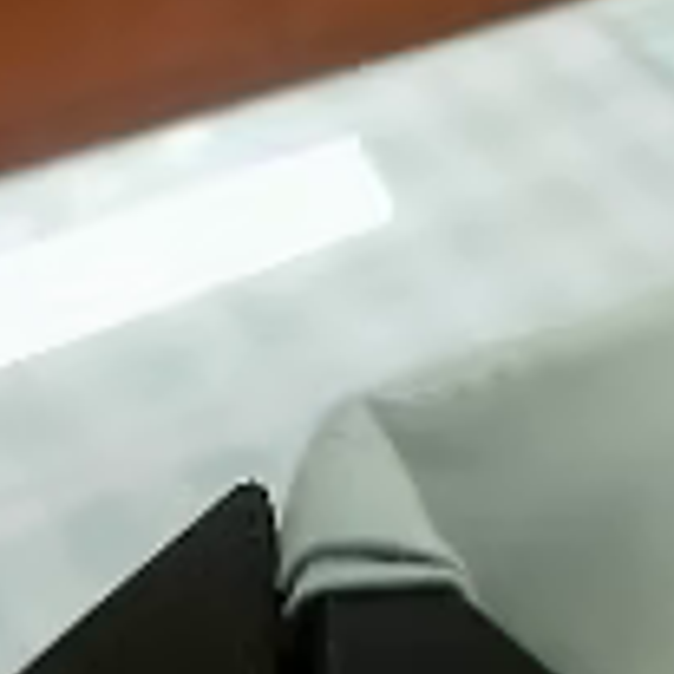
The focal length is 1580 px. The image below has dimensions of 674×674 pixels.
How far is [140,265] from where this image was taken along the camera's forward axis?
86.3 centimetres

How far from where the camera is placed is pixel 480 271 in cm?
92.6

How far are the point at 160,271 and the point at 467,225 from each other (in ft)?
0.649

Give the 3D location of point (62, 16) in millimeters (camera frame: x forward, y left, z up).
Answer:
(993, 175, 204)

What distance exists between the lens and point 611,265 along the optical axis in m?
0.957

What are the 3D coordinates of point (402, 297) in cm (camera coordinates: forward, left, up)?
(89.4, -3.7, 2.2)

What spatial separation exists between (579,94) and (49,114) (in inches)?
14.31

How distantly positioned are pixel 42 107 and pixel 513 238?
29.3 cm

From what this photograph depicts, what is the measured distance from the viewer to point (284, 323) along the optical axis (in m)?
0.860

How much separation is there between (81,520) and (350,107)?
1.209ft

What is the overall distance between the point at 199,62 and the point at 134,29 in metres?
0.049

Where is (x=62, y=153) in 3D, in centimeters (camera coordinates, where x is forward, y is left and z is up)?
(90.8, 15.9, 10.6)

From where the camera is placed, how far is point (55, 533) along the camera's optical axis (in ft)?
2.417

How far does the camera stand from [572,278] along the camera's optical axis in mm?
941

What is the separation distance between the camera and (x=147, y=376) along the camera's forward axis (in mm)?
812

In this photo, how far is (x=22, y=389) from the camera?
78.8 centimetres

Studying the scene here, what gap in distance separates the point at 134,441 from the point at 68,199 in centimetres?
17.2

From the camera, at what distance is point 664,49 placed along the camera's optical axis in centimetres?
112.6
